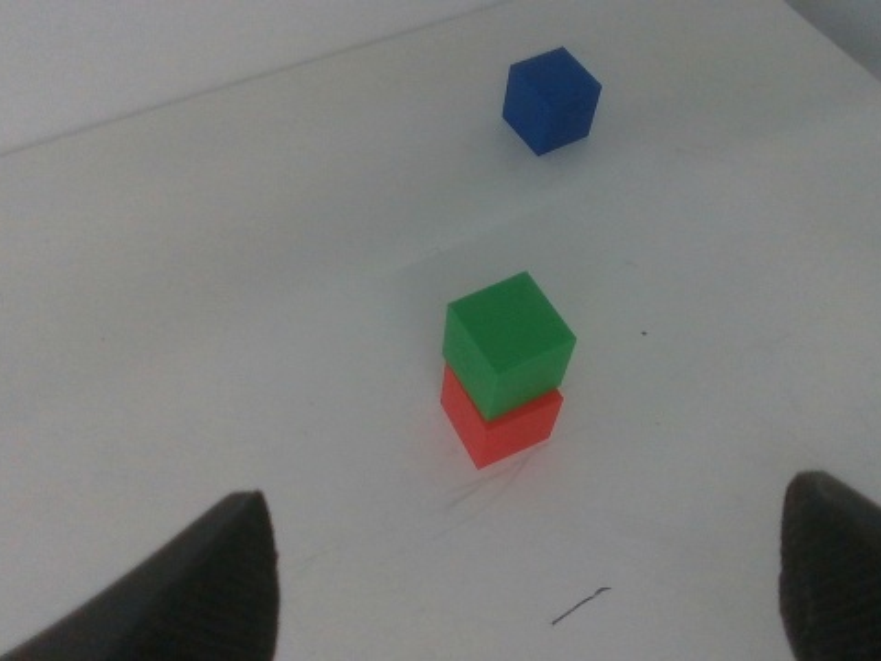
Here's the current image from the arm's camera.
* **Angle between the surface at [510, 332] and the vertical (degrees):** 88
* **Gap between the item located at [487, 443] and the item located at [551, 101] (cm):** 22
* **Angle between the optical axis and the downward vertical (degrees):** 35
